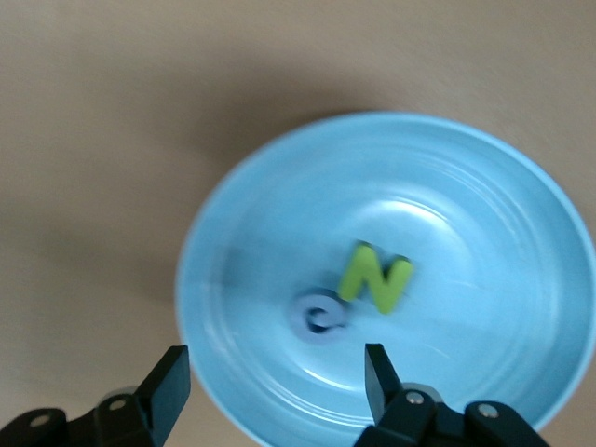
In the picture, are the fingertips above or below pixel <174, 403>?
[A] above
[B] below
A
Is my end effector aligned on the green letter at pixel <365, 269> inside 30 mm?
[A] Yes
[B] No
B
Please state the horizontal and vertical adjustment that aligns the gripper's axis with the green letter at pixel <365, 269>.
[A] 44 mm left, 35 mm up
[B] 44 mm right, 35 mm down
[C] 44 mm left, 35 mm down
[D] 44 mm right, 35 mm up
D
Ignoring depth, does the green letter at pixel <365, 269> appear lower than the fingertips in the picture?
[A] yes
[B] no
B
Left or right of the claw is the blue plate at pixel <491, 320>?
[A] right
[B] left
A
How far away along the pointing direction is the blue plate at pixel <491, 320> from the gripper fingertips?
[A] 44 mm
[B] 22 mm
B
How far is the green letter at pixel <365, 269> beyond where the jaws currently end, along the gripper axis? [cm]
2.2 cm
